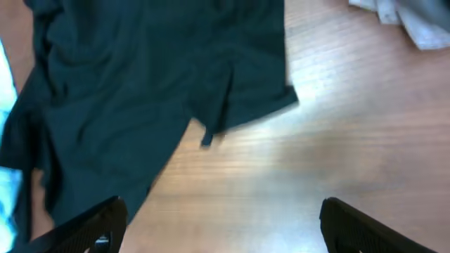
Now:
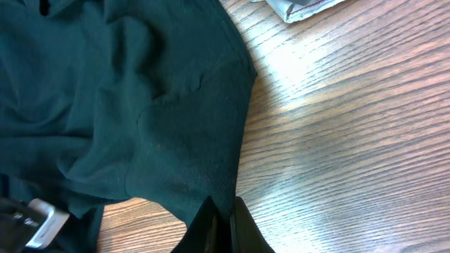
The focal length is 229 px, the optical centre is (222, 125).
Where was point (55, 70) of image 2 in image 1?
[165, 41]
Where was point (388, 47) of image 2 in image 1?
out of view
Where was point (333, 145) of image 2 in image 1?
[426, 168]
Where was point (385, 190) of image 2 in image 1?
out of view
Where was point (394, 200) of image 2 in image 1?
out of view
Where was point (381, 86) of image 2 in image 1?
out of view
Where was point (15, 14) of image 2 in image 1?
out of view
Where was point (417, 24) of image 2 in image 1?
out of view
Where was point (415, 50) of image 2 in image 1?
out of view
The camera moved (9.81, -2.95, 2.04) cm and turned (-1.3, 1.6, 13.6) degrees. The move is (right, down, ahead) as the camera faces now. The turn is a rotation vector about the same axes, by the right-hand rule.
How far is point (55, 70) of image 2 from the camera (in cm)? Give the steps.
In image 1: (165, 41)
Lens distortion: small
Without the rotation = (165, 41) rotated by (1.3, -1.6, -13.6) degrees = (139, 51)
Shift in x = 139 - 55 = 84 px
Pixels from centre = 139 - 222 = -83 px
Depth = (focal length * move right - pixels from centre * move ahead) / shift = (229 * 9.81 - (-83) * 2.04) / 84 = (2246.49 - (-169.32)) / 84 = 2415.81 / 84 = 28.8 cm
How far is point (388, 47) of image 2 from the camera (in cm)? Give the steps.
In image 1: out of view, so can't triangulate
Depth: about 18.8 cm
